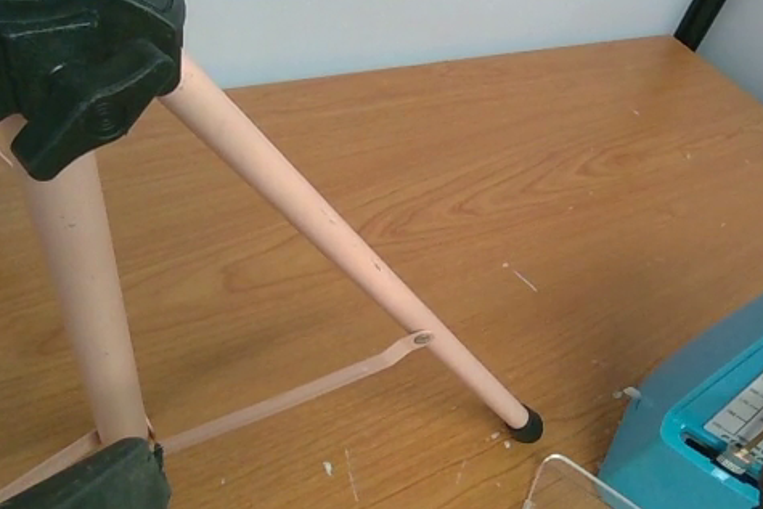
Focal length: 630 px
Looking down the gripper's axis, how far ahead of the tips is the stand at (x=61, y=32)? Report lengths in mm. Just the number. 61
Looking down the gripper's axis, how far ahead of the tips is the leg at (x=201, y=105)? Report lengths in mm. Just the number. 87
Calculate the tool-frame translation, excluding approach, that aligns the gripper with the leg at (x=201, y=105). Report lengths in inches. left by 2.6, up by 1.5
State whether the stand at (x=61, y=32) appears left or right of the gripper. left
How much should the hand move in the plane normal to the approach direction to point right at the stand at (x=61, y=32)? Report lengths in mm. left by 81, up by 58
